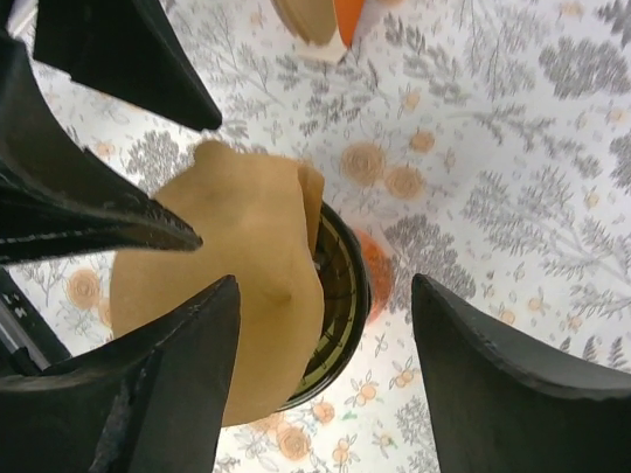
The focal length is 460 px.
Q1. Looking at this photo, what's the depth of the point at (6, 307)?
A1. about 496 millimeters

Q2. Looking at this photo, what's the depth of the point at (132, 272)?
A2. about 198 millimeters

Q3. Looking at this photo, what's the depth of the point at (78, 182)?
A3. about 125 millimeters

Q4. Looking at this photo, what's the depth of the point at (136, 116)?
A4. about 462 millimeters

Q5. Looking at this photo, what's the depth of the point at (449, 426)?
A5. about 101 millimeters

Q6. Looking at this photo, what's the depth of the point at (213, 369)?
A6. about 112 millimeters

